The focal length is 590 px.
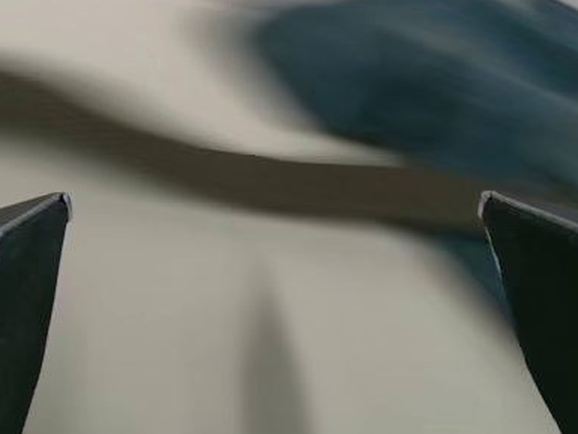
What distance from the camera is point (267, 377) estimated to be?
0.485 ft

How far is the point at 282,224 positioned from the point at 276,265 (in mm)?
14

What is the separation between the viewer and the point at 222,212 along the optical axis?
17.5 cm

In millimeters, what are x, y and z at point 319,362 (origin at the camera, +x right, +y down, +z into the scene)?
(7, 37, 157)

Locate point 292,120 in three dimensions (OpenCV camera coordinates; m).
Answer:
(0.000, -0.034, 0.211)

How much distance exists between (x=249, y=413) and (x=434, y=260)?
86mm

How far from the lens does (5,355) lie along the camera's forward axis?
0.233ft

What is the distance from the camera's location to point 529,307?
93 mm

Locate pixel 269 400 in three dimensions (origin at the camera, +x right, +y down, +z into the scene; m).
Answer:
(-0.005, 0.043, 0.144)

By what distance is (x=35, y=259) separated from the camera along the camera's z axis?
8.2 cm

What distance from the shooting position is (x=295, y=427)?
143 mm

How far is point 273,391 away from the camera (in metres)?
0.146

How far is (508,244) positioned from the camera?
0.324ft

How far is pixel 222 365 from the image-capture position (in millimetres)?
144
